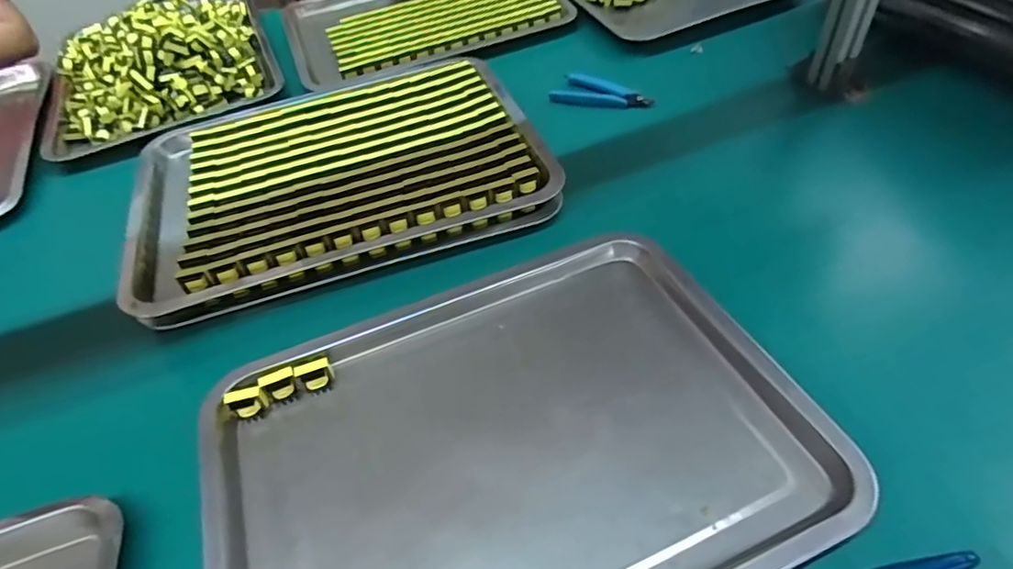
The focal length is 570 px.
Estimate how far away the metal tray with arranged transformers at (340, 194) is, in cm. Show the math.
Edges: (115, 299), (562, 169)
Actual span parallel to the image plane ≈ 47.4 cm
Span in pixels = sqrt((562 - 115)^2 + (299 - 169)^2) = 466 px
Depth = focal length * actual span / span in pixels = 570 * 47.4 / 466 = 58.0 cm
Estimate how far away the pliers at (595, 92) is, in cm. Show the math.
Edges: (550, 91), (652, 103)
Actual span parallel to the image plane ≈ 12.3 cm
Span in pixels = sqrt((652 - 550)^2 + (103 - 91)^2) = 103 px
Depth = focal length * actual span / span in pixels = 570 * 12.3 / 103 = 68.1 cm
